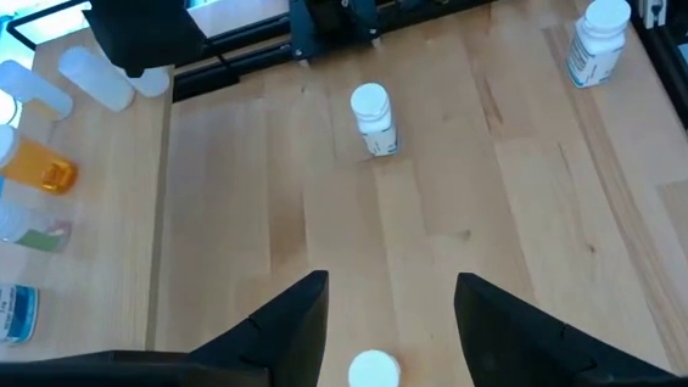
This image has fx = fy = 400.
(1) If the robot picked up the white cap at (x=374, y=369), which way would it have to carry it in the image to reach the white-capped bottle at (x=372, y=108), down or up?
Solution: Up
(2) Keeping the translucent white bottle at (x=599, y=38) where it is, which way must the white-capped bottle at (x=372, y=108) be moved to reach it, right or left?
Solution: Right
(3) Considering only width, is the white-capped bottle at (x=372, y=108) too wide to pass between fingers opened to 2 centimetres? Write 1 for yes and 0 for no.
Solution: 1
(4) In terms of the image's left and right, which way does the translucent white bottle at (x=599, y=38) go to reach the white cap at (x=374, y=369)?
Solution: Left
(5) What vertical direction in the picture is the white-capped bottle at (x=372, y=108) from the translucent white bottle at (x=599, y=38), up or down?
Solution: Down
